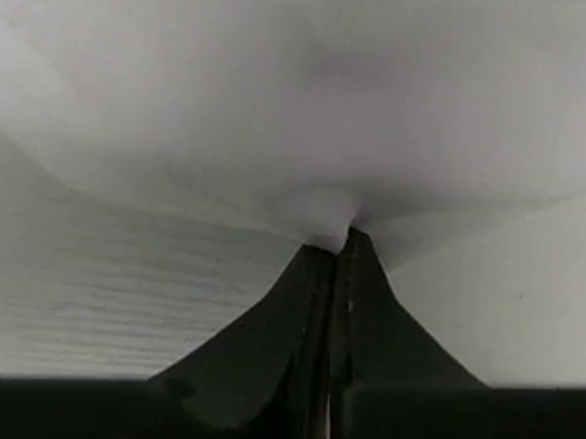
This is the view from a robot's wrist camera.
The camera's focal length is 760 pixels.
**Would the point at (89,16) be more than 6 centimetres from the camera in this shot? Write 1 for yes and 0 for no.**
1

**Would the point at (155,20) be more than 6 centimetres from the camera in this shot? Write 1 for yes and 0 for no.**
1

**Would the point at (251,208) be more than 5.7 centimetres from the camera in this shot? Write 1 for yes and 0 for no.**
1

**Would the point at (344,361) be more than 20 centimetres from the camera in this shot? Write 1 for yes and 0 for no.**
0

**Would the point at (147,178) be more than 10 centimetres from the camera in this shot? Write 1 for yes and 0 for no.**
1

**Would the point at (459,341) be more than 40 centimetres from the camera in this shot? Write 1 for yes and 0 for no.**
0

